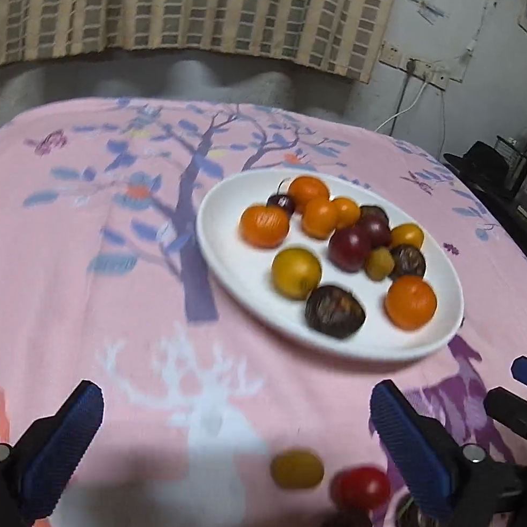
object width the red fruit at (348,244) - 36 millimetres
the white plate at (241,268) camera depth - 267 millimetres
